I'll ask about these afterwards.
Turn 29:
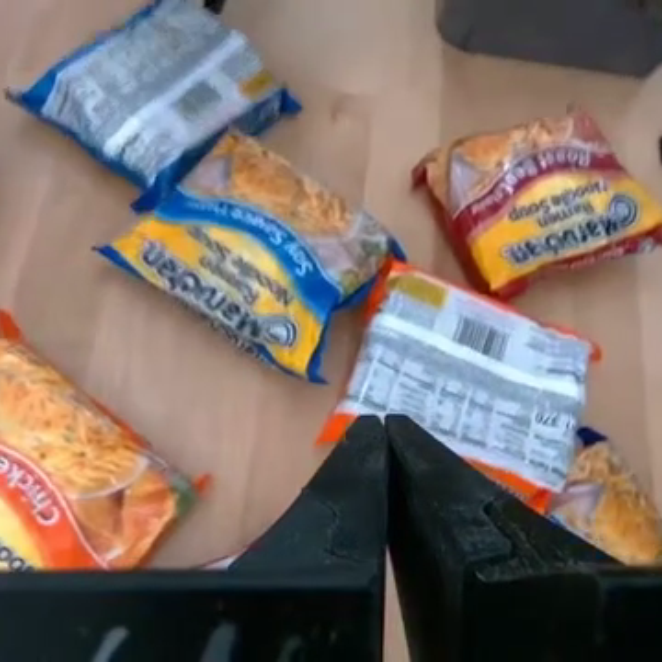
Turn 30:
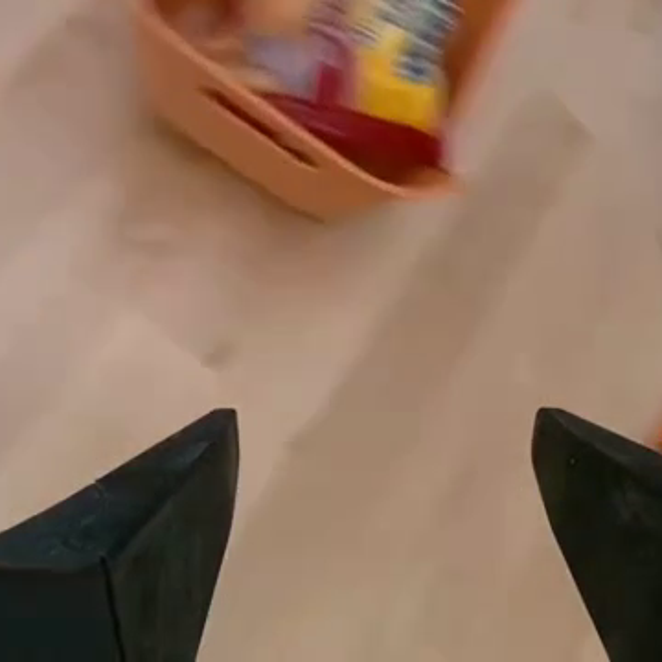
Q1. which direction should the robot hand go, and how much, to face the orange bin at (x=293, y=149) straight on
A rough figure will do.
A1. left 3 cm, then up 5 cm

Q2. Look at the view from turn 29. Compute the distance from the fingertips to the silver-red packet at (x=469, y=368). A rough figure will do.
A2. 21 cm

